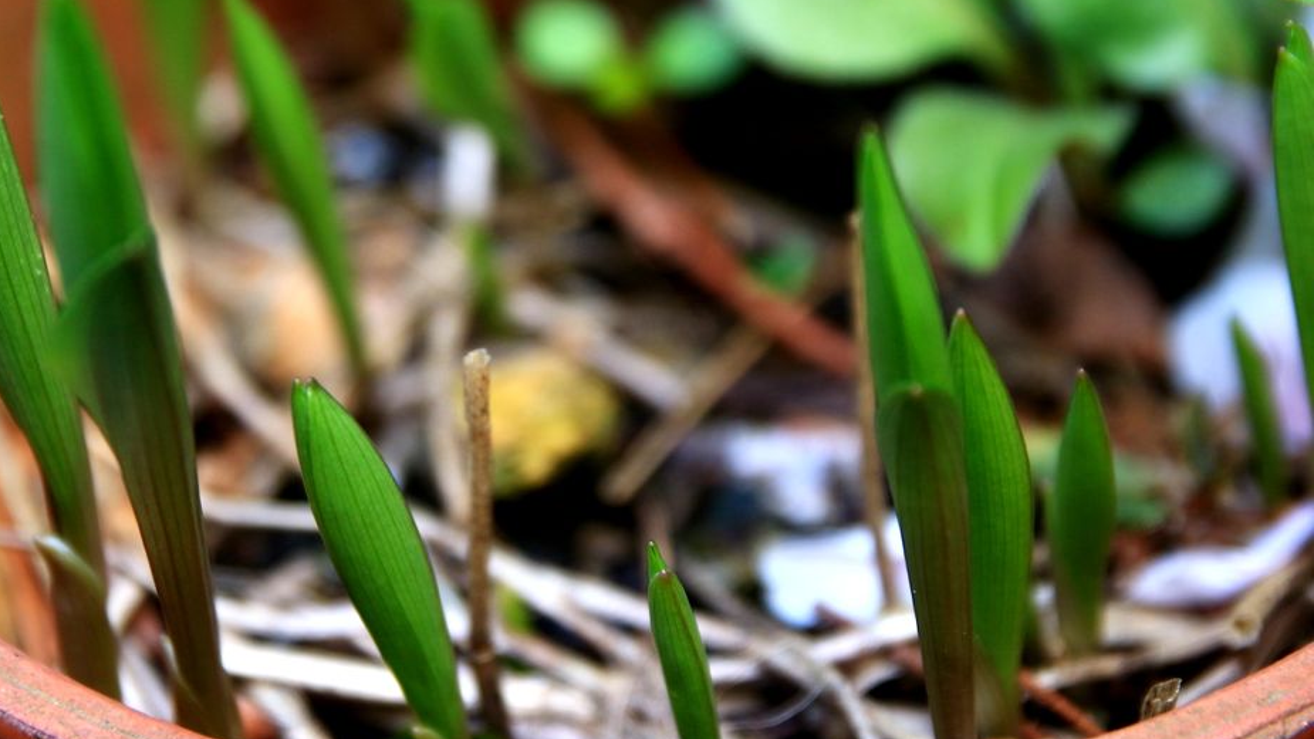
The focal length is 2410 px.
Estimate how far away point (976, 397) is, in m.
0.285
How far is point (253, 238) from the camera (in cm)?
45.7
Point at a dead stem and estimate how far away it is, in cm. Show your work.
Position in the image: (482, 537)
Edges: (472, 350), (493, 732)
Size in the image = √((493 - 472)² + (732 - 350)²) = 383 px
Real size ≈ 5.1 cm
Depth = focal length · real size / size in the image = 2410 · 5.1 / 383 = 32.1 cm
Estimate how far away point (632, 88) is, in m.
0.445
